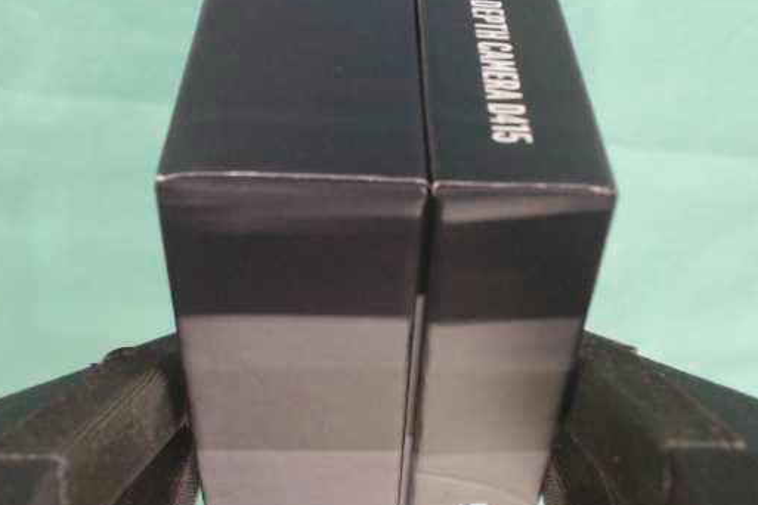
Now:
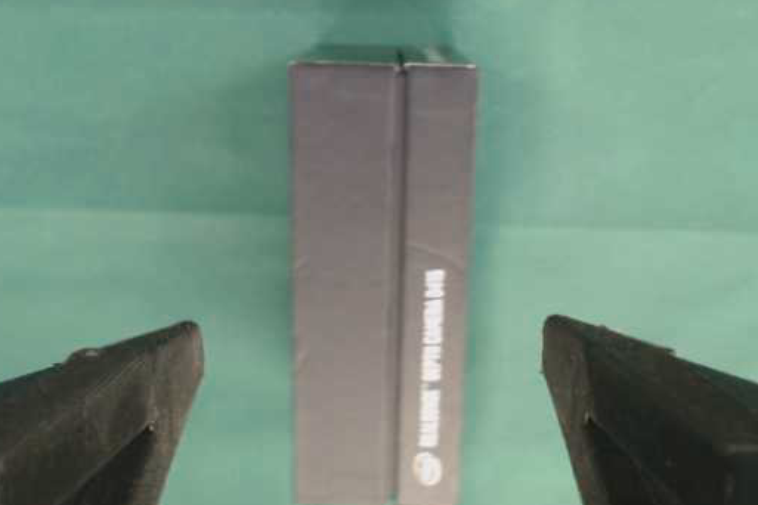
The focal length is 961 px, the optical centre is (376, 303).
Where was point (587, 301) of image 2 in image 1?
[625, 217]
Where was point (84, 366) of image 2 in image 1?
on the gripper
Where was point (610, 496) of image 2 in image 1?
on the gripper
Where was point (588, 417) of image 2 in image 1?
on the gripper
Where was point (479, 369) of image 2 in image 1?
hidden
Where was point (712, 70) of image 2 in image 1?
[747, 16]
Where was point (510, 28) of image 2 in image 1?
out of view
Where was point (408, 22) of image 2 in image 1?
out of view
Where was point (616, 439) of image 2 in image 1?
on the gripper
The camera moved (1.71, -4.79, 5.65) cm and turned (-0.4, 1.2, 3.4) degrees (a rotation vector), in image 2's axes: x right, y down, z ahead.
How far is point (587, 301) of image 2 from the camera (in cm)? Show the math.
In image 1: (625, 217)
Lens distortion: small
With the camera's turn undone = (625, 217) rotated by (0.4, -1.2, -3.4) degrees = (598, 197)
Parallax in y = 197 − 301 = -104 px
Pixels from centre = 197 − 303 = -106 px
Depth = (focal length × move down − pixels from centre × move ahead) ÷ parallax = (961 × (-4.79) − (-106) × 5.65) ÷ (-104) = (-4603.19 − (-598.9)) ÷ (-104) = -4004.29 ÷ (-104) = 38.5 cm
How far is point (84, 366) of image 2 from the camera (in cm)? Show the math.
In image 1: it moves with the camera, so can't triangulate
Estimated depth ≈ 12.4 cm
